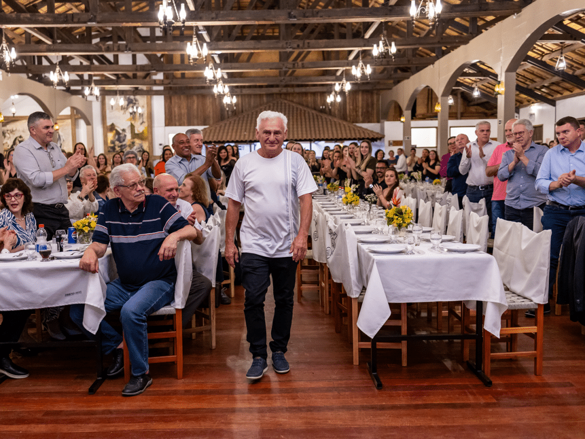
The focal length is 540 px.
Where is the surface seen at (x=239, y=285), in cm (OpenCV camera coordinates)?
(-61, 75, 610)

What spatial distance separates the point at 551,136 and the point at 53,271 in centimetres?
1822

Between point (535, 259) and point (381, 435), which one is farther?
point (535, 259)

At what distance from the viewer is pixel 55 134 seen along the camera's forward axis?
58.5 feet

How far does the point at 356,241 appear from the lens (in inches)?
136

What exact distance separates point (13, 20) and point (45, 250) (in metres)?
8.04

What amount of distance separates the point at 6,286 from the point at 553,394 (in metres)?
3.20

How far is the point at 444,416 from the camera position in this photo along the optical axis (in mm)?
2748

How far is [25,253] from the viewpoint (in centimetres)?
337

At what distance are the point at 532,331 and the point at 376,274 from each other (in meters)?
1.05

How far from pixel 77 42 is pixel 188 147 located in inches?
472

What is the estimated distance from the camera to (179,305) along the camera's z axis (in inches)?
130

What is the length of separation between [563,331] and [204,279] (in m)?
2.78

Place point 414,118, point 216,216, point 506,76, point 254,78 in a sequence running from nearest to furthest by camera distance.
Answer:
point 216,216, point 506,76, point 254,78, point 414,118

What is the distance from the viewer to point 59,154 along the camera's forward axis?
4438 mm

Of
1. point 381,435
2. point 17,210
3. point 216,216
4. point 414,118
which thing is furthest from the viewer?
point 414,118

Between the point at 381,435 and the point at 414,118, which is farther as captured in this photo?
the point at 414,118

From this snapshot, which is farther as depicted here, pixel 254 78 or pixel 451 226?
pixel 254 78

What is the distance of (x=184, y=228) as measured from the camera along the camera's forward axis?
331 centimetres

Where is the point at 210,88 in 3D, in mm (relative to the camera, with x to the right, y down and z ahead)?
(-2932, -4669, 19188)

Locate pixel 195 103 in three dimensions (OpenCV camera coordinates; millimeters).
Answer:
(-3627, -4333, 20094)

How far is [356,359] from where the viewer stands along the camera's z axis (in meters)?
3.51

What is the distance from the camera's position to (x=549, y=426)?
263 centimetres
